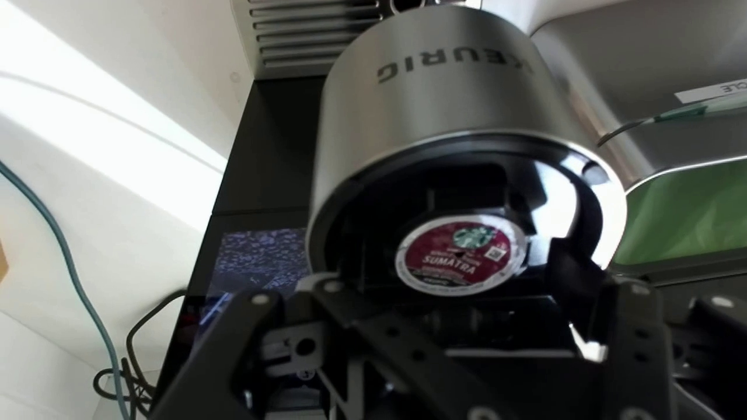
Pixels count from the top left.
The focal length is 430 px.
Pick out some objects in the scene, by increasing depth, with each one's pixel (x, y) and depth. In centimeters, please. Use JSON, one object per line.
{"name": "green bin liner", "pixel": [697, 211], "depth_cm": 33.3}
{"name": "teal cable", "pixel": [4, 170], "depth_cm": 49.4}

